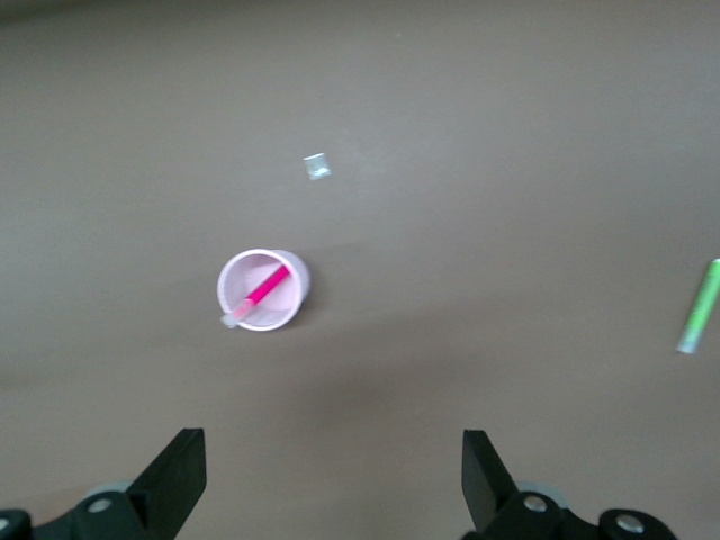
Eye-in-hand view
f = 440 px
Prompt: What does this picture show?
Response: Above a plain grey-brown surface, two dark gripper fingers face a pale cup with a bright pink pen-like stick in it, a small shiny scrap, and a green pen-like stick at the right edge.

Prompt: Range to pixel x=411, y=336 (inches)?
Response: 22.6

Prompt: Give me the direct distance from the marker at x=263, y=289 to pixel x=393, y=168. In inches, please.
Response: 8.6

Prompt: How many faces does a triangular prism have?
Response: A triangular prism has five faces.

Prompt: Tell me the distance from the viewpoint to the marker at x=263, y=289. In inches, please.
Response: 20.0

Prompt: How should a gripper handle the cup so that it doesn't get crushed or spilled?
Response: Grip it gently by its sides and keep it steady while moving it.

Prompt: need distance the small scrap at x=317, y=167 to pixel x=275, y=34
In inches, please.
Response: 6.5

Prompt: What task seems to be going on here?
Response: The gripper seems to be putting pen-like sticks into a cup, or taking them out.

